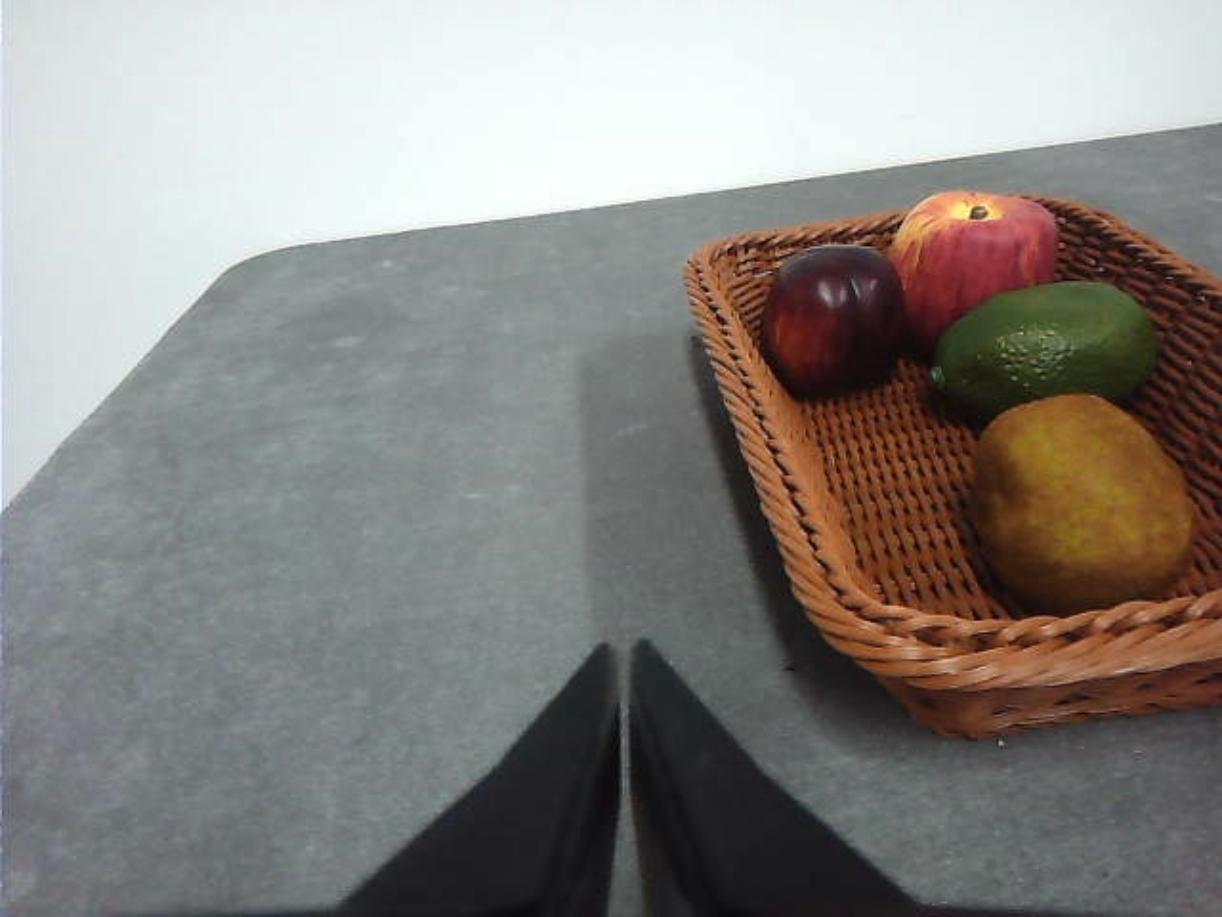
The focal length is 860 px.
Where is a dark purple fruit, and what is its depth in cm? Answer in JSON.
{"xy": [835, 316], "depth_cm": 35.5}
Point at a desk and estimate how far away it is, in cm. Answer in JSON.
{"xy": [384, 554], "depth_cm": 34.3}
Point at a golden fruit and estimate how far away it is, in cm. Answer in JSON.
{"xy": [1083, 501], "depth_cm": 24.0}
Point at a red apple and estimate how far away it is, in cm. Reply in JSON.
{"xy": [974, 251], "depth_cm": 35.6}
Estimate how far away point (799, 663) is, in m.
0.27
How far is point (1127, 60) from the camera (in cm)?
68.1
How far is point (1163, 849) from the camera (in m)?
0.21
